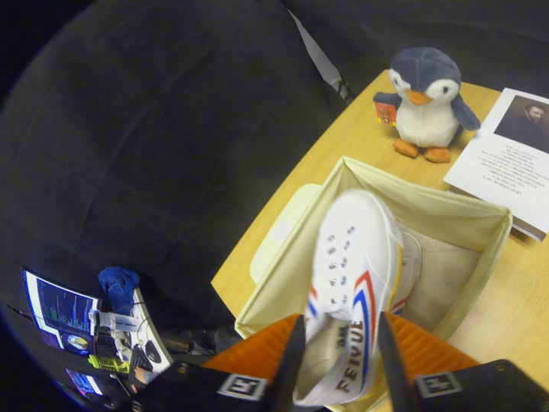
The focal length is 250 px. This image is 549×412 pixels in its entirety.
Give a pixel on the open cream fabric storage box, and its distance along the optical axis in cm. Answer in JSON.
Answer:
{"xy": [457, 213], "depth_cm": 19.2}

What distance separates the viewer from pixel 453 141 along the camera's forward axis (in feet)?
1.222

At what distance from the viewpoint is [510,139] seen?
231 mm

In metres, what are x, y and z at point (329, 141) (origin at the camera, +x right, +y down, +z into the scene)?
(0.129, -0.185, 0.585)

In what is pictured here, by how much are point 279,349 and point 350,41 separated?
0.975 m

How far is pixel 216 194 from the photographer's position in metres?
0.959

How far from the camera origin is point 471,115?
0.258 metres

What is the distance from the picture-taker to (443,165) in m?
0.368

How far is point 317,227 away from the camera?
28.8cm

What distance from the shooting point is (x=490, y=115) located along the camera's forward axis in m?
0.273

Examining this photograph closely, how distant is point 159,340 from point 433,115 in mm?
1006

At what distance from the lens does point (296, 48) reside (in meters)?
0.782

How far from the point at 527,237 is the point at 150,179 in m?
0.984

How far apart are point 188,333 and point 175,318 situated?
15.13 inches

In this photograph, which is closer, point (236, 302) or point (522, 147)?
point (522, 147)

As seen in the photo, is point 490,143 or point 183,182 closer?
point 490,143

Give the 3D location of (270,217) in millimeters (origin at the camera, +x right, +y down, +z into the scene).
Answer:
(-9, 30, 571)

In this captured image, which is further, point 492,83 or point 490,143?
point 492,83

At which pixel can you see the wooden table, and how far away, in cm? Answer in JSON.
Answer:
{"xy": [533, 315], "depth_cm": 16.3}

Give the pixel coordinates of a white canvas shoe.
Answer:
[351, 270]

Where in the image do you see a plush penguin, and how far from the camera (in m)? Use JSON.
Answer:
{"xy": [427, 103], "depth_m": 0.268}
